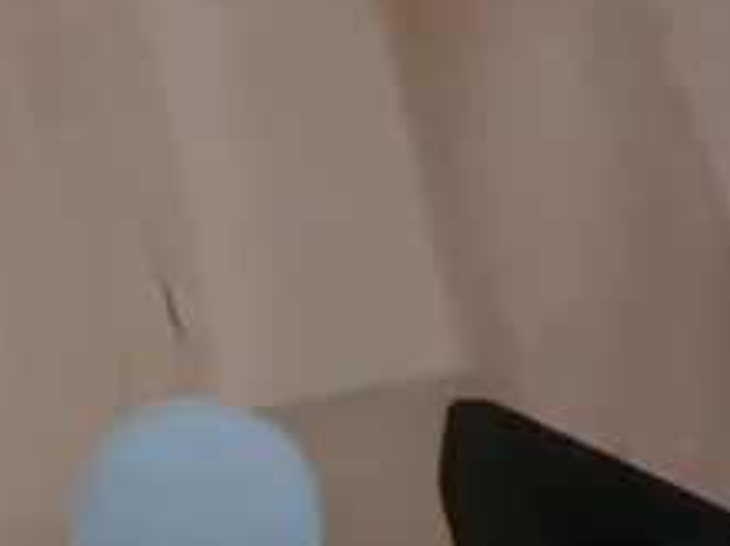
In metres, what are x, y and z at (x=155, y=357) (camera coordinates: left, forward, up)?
(0.035, 0.178, -0.014)

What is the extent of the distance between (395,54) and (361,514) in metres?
0.083

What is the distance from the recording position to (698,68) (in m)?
0.213

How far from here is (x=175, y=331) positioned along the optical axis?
180 millimetres

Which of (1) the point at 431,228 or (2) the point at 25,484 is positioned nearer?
(2) the point at 25,484

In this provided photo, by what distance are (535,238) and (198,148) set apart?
60 millimetres

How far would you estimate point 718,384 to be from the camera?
19.5cm

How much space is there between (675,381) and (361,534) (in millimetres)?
59

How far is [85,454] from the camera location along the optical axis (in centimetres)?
17.0

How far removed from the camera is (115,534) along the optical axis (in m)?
0.110

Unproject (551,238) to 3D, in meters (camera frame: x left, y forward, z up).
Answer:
(-0.031, 0.198, 0.006)

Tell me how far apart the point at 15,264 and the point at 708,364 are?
4.62 inches

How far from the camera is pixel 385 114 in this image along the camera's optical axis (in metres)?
0.199

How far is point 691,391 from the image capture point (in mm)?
194

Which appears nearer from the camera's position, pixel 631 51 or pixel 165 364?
pixel 165 364

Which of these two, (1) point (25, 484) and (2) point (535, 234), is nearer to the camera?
(1) point (25, 484)

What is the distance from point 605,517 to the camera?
8.4cm
